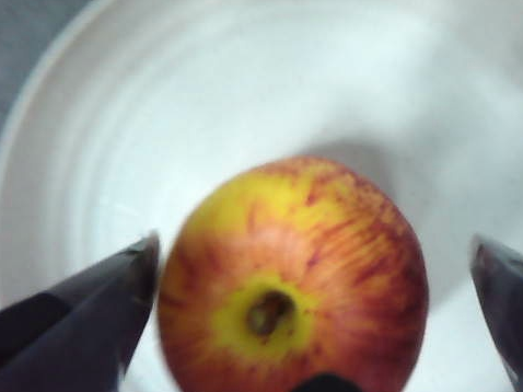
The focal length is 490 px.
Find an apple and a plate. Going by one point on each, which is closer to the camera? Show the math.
Apple: pixel (293, 277), depth ≈ 10.5 cm
Plate: pixel (361, 45), depth ≈ 17.3 cm
Depths: 10.5 < 17.3
Closer: apple
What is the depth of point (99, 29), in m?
0.165
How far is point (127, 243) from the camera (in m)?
0.175
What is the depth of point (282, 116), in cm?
17.8
